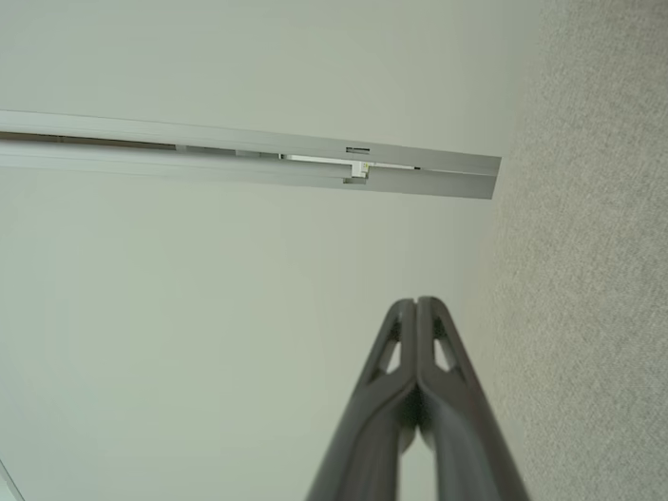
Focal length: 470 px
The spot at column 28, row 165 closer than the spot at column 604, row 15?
no
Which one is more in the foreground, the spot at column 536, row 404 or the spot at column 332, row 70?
the spot at column 536, row 404
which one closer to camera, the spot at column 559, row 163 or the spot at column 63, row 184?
the spot at column 559, row 163
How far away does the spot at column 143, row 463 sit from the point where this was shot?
1119 mm
